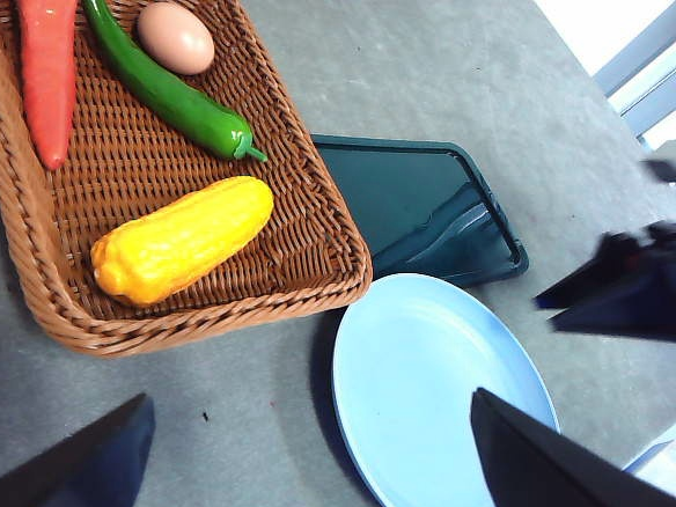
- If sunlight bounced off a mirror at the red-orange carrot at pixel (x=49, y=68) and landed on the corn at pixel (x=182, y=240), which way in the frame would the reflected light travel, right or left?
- right
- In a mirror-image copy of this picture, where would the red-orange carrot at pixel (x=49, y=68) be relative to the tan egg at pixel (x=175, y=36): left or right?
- right
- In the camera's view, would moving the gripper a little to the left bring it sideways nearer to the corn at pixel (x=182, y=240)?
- yes
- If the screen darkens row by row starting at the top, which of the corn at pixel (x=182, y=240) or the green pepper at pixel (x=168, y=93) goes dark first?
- the green pepper
